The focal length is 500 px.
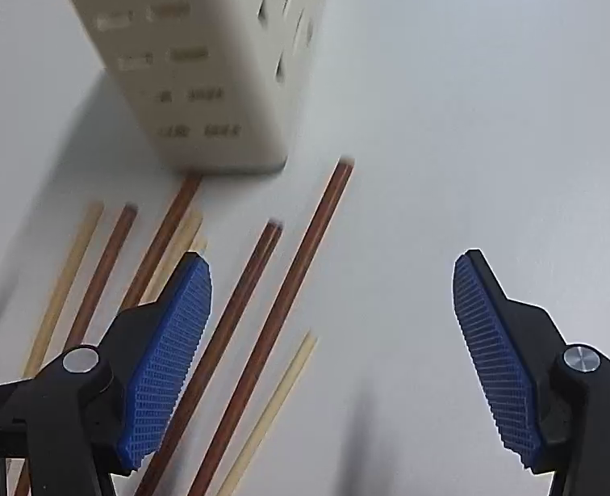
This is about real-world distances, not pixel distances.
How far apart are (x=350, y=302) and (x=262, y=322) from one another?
0.038 m

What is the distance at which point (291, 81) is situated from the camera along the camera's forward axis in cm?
24.8

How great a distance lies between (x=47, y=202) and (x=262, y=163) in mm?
140

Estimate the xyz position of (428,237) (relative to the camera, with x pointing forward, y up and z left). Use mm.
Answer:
(215, 4, -54)

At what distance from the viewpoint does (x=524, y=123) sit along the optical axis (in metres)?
0.234

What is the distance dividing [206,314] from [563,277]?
0.492ft

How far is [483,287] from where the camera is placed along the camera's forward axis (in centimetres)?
10.3

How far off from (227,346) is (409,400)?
78 millimetres

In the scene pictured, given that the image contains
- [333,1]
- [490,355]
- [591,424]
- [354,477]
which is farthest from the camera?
[333,1]

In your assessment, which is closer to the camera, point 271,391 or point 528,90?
point 271,391

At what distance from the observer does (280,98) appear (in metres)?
0.233

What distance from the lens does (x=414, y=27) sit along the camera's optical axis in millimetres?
286

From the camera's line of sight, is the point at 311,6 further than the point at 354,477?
Yes

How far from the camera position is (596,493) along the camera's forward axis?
5.4 cm

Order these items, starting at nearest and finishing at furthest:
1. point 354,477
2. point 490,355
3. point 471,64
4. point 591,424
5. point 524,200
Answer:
point 591,424 → point 490,355 → point 354,477 → point 524,200 → point 471,64

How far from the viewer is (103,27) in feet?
0.595

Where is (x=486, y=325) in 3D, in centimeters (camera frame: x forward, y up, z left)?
(9.8, -1.7, -3.7)

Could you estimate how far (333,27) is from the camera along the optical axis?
0.302 metres

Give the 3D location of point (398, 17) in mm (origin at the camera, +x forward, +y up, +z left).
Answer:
(295, 150, -61)

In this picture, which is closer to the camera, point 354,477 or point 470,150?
point 354,477

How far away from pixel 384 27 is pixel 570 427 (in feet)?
0.924

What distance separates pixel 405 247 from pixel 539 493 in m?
0.121

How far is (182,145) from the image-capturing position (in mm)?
242
